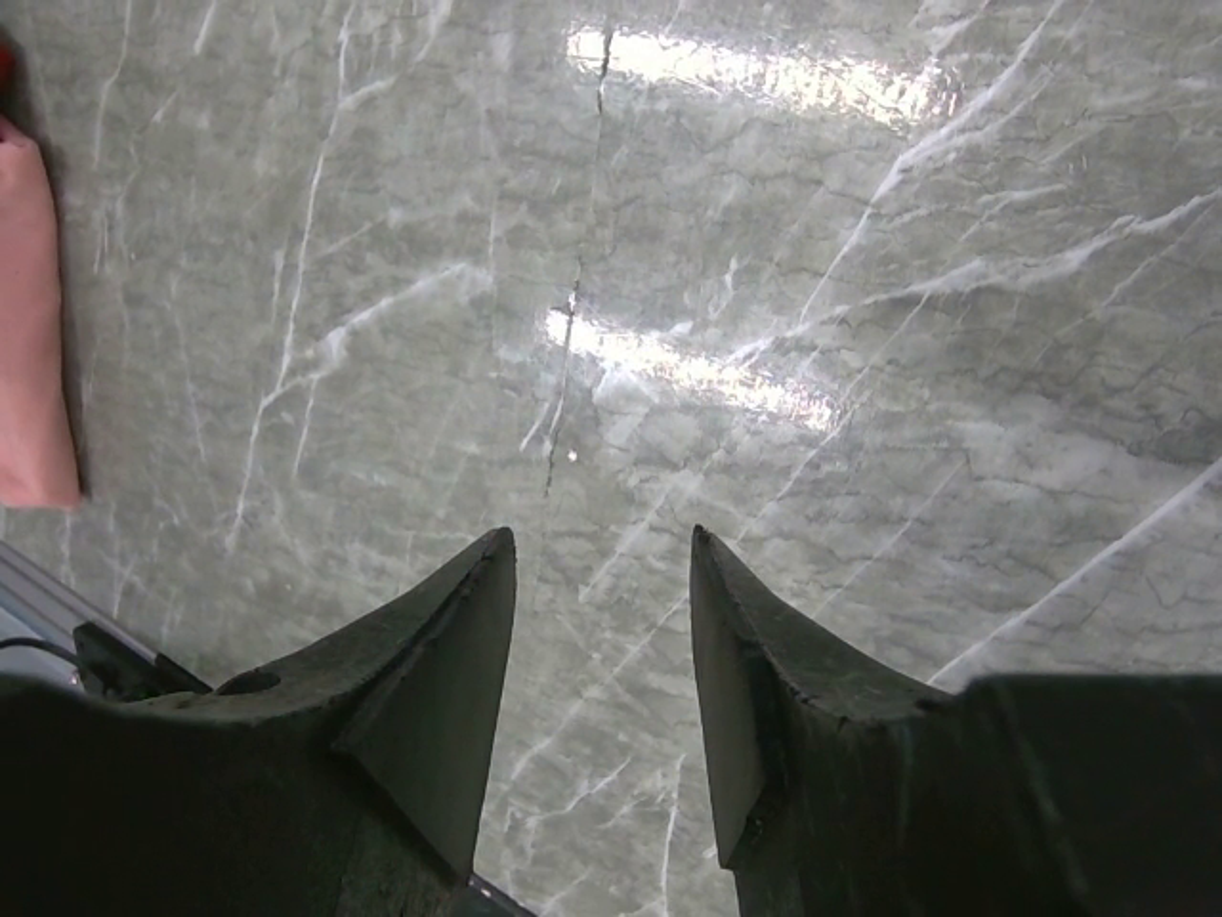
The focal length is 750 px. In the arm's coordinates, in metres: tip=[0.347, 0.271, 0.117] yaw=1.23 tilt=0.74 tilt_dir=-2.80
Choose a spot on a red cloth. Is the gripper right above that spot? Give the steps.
Red cloth: pixel (35, 440)
Going straight down, the gripper lands at: (775, 422)
Error right in the picture ≈ -0.429 m
Error up in the picture ≈ -0.065 m
Picture right, in the arm's axes = (cos(yaw), sin(yaw)) = (cos(1.23), sin(1.23)) = (0.334, 0.942)
Picture up, in the arm's axes = (-sin(yaw), cos(yaw)) = (-0.942, 0.334)
Move = error right * picture right + error up * picture up = -0.429 * (0.334, 0.942) + (-0.065) * (-0.942, 0.334) = (-0.082, -0.426) m
Goal = tip + move = (0.347, 0.271) + (-0.082, -0.426) = (0.265, -0.155) m
Length of the move = sqrt((-0.082)^2 + (-0.426)^2) = 0.434 m
Lined up (within 0.02 m)? 0.434 >= 0.02, so no
